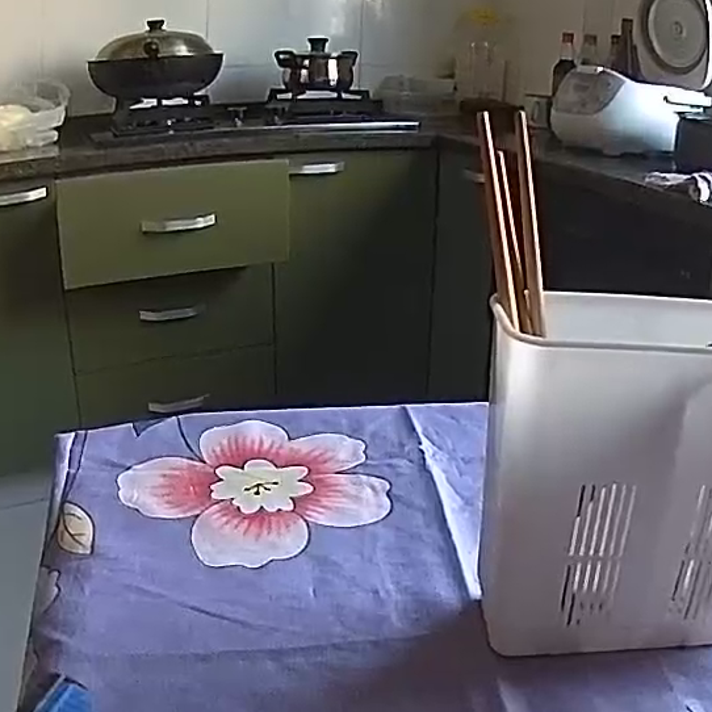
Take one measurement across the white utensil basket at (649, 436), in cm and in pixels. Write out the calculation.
True span ≈ 16.5 cm
Opposite edges: (646, 648), (667, 298)
Span in the image = √((667 − 646)² + (648 − 298)²) = 351 px
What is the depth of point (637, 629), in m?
0.368
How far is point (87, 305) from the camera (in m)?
1.599
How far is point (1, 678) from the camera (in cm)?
126.9
